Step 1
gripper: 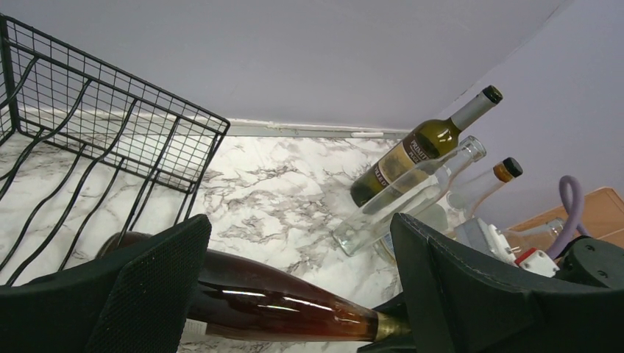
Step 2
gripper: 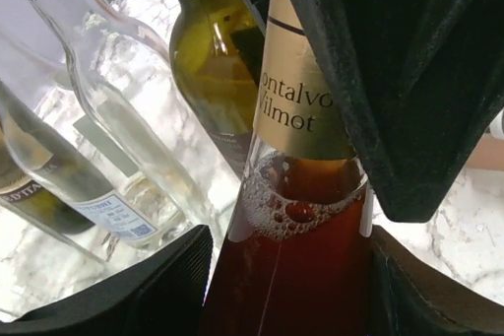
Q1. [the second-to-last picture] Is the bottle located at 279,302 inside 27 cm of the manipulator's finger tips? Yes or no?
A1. Yes.

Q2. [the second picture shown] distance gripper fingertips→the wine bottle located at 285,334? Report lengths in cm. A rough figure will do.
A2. About 4 cm.

